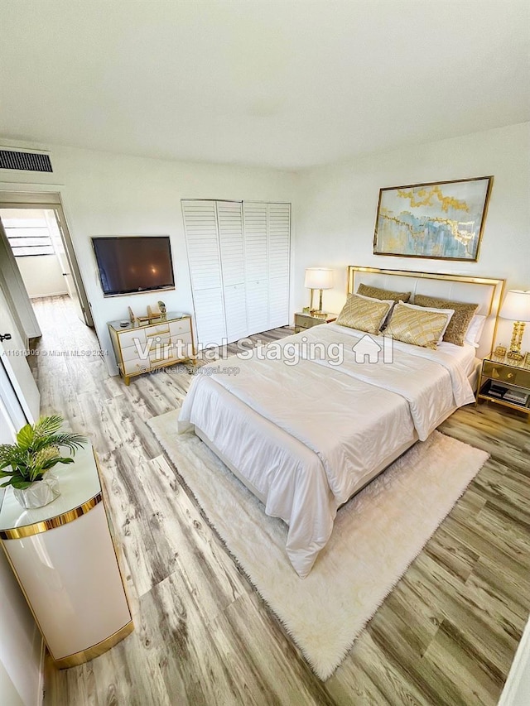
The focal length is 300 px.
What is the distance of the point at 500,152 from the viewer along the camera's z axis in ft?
8.68

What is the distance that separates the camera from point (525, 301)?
2.54m

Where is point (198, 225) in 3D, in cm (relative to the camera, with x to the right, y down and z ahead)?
(-89, -170, 399)

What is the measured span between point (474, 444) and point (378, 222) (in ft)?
8.62

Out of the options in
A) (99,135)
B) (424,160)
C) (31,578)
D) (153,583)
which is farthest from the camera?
(424,160)

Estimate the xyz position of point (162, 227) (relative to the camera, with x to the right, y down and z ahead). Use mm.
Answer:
(-1282, -1578, 3748)

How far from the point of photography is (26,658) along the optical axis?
1.19 meters

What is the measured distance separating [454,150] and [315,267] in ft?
6.69

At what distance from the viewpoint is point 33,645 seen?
4.23ft

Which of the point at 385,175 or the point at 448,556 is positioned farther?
the point at 385,175

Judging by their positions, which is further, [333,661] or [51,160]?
[51,160]

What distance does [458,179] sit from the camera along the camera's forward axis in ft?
9.62

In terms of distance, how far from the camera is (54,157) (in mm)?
2910

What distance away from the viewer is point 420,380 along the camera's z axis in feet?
7.68

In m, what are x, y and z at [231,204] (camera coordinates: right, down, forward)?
(-0.47, -2.07, 4.18)

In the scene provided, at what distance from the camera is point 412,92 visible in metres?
1.86

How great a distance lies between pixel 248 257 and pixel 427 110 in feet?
9.27

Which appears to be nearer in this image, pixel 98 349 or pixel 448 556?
pixel 448 556

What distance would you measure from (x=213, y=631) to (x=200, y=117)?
3.17 m

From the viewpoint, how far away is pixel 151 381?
372 cm

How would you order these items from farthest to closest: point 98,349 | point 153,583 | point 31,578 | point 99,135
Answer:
point 98,349 > point 99,135 > point 153,583 > point 31,578

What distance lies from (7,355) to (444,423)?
3.85 metres

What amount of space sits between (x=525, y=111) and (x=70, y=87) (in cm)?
311
